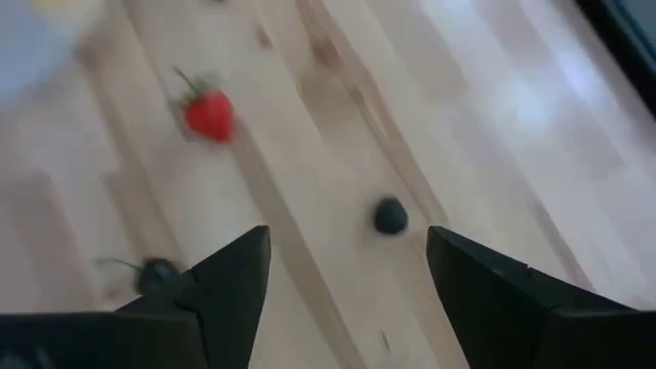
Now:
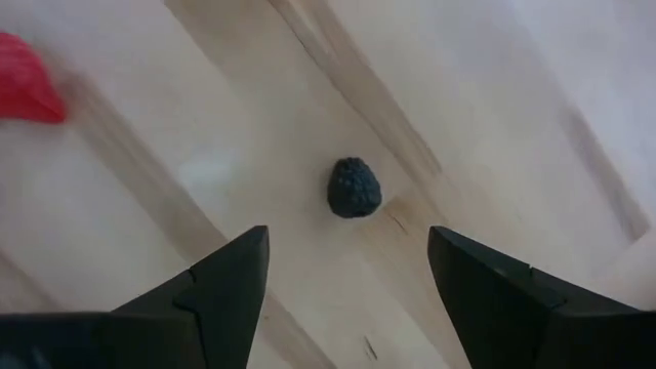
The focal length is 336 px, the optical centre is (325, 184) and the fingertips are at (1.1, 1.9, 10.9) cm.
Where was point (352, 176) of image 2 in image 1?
[389, 204]
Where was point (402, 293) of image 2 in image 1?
[414, 303]
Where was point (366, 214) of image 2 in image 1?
[397, 234]
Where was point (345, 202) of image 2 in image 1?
[384, 221]
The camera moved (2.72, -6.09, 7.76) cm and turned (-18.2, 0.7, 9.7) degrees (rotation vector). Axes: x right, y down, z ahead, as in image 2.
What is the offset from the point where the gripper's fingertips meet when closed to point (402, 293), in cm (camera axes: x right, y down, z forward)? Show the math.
Same point in image 1: (414, 303)
Lens distortion: small
With the camera's turn undone = (414, 303) rotated by (18.2, -0.7, -9.7) degrees = (414, 177)
Disparity in y = 177 - 293 = -116 px
Pixels from centre = 177 - 184 = -7 px
Depth = (focal length * move down - pixels from centre * move ahead) / disparity = (336 * (-6.09) - (-7) * 7.76) / (-116) = (-2046.24 - (-54.32)) / (-116) = -1991.92 / (-116) = 17.2 cm
Right of the camera = (x - centre x) * depth / focal length = (402 - 325) * 17.2 / 336 = 3.9 cm
Down from the camera = (y - centre y) * depth / focal length = (293 - 184) * 17.2 / 336 = 5.6 cm
Offset = (right, down, depth) - fingertips = (3.9, 5.6, 17.2) - (1.1, 1.9, 10.9) = (2.8, 3.7, 6.3) cm
Between the fingers? no
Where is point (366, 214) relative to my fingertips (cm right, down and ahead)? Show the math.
Same point in image 1: (397, 234)
Lens distortion: small
With the camera's turn undone = (397, 234) rotated by (18.2, -0.7, -9.7) degrees = (392, 114)
Disparity in y = 114 - 214 = -100 px
Pixels from centre = 114 - 184 = -70 px
Depth = (focal length * move down - pixels from centre * move ahead) / disparity = (336 * (-6.09) - (-70) * 7.76) / (-100) = (-2046.24 - (-543.2)) / (-100) = -1503.04 / (-100) = 15.0 cm
Right of the camera = (x - centre x) * depth / focal length = (366 - 325) * 15.0 / 336 = 1.8 cm
Down from the camera = (y - centre y) * depth / focal length = (214 - 184) * 15.0 / 336 = 1.3 cm
Offset = (right, down, depth) - fingertips = (1.8, 1.3, 15.0) - (1.1, 1.9, 10.9) = (0.7, -0.6, 4.1) cm
Between the fingers? no
